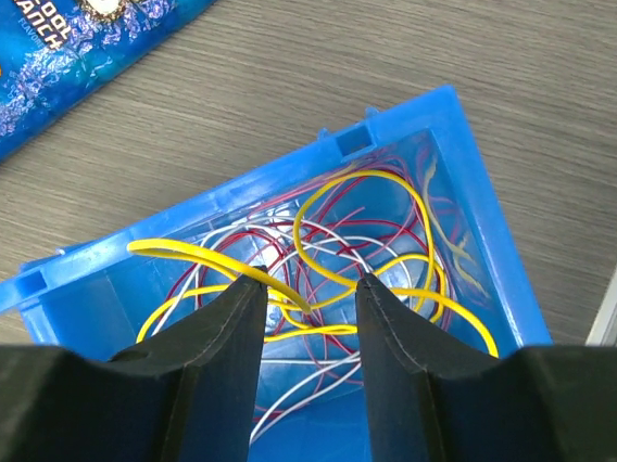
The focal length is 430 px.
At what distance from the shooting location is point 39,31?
235mm

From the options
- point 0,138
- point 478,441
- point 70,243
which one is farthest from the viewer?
point 70,243

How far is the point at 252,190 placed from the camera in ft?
0.496

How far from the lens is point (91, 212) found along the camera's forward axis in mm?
281

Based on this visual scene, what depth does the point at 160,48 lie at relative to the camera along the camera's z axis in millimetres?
261

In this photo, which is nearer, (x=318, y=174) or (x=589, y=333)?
(x=318, y=174)

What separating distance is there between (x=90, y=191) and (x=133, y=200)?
3.0cm

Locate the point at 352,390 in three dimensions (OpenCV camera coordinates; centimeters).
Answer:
(2.8, 10.1, 26.7)

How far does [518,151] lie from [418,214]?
68 millimetres

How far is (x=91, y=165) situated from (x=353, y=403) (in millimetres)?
223

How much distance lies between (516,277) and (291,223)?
0.463 feet

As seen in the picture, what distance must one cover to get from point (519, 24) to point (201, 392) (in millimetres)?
258

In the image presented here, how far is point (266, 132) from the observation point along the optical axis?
0.260 metres

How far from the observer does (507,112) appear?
0.241 metres

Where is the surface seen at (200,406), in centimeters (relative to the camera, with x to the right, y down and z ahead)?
(-1.7, 2.8, 6.7)

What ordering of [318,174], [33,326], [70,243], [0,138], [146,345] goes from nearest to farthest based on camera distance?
[146,345] → [318,174] → [33,326] → [0,138] → [70,243]

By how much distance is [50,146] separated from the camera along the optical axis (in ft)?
0.913

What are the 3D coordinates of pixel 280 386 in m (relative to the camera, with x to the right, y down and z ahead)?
(-0.018, 0.100, 0.273)

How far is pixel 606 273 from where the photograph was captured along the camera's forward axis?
24.6cm

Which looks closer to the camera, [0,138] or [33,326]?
[33,326]

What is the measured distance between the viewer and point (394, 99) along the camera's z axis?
24.8 cm

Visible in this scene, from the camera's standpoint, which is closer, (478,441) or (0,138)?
(478,441)

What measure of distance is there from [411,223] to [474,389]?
8.28 inches
